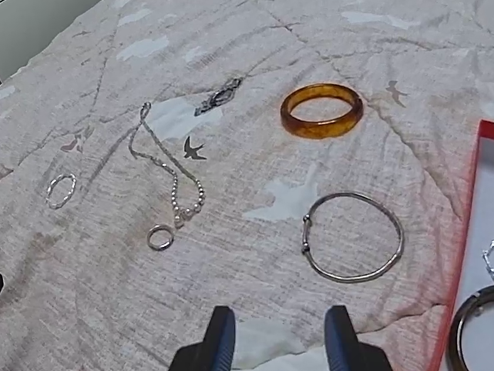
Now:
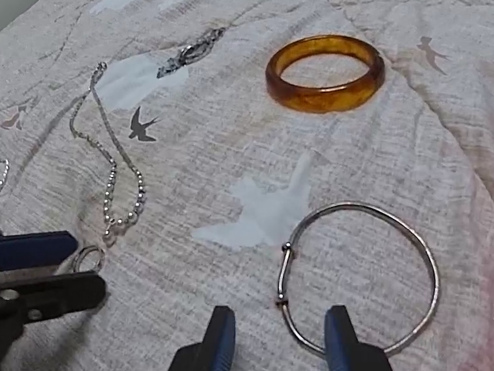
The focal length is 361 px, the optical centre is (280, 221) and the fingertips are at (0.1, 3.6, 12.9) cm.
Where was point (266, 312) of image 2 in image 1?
[296, 256]
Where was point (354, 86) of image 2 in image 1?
[342, 120]
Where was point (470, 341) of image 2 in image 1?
[424, 263]
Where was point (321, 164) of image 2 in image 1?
[324, 170]
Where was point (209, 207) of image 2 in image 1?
[252, 199]
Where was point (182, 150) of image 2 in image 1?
[228, 164]
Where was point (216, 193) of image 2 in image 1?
[256, 190]
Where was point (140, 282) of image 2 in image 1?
[209, 247]
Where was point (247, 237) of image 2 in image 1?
[280, 215]
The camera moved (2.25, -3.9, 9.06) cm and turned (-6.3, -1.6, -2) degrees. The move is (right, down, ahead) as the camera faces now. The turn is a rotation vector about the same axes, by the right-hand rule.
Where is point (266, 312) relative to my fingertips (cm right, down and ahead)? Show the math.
Match in image 1: (296, 256)
Lens distortion: small
Without the rotation = (296, 256) rotated by (6.3, 1.6, 2) degrees = (305, 217)
Shift in y = 217 - 312 = -95 px
Pixels from centre = 217 - 221 = -4 px
Depth = (focal length * move down - pixels from centre * move ahead) / shift = (361 * (-3.9) - (-4) * 9.06) / (-95) = (-1407.9 - (-36.24)) / (-95) = -1371.66 / (-95) = 14.4 cm
Right of the camera = (x - centre x) * depth / focal length = (266 - 280) * 14.4 / 361 = -0.6 cm
Down from the camera = (y - centre y) * depth / focal length = (312 - 221) * 14.4 / 361 = 3.6 cm
Offset = (right, down, depth) - fingertips = (-0.6, 3.6, 14.4) - (0.1, 3.6, 12.9) = (-0.7, 0.0, 1.5) cm
Would closing now pinch that exact spot? maybe
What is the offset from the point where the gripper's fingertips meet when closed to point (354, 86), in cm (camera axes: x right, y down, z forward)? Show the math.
Match in image 1: (342, 120)
Lens distortion: too large to triangulate
Estimated depth: about 19.3 cm
Right of the camera: about 4.3 cm
Down from the camera: about -7.7 cm
Offset = (right, down, depth) - fingertips = (4.3, -7.7, 19.3) - (0.1, 3.6, 12.9) = (4.2, -11.3, 6.4) cm
Would closing now pinch that exact spot? no
